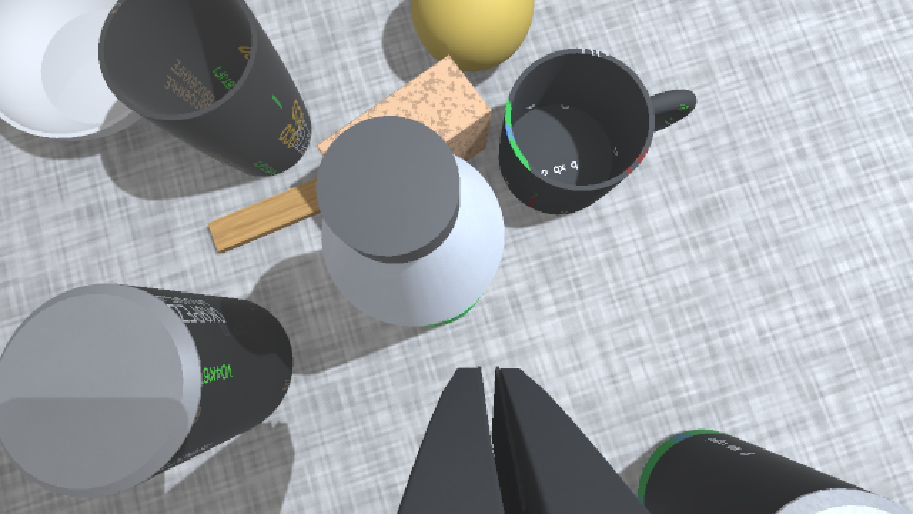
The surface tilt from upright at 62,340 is 90 deg.
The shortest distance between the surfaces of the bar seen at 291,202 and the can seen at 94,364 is 2.6 cm.
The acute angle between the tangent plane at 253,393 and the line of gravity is 0 deg.
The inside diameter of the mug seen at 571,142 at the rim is 6.6 cm.
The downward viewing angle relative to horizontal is 82 deg.
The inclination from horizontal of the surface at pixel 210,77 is 86 deg.
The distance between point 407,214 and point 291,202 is 20.5 cm.
